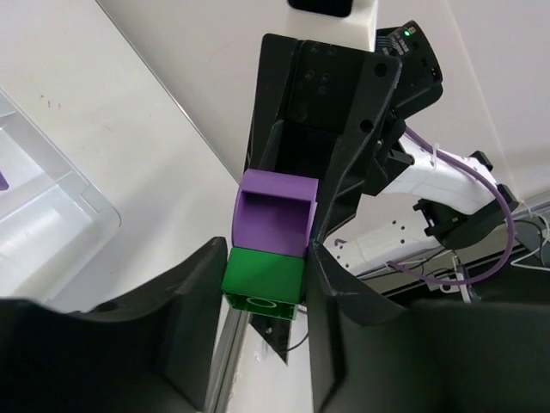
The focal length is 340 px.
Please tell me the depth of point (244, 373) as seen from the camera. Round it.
About 21 inches.

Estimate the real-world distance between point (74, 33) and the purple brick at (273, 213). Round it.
Roughly 23 inches in a straight line.

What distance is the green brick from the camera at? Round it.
It's roughly 5 inches from the lens.

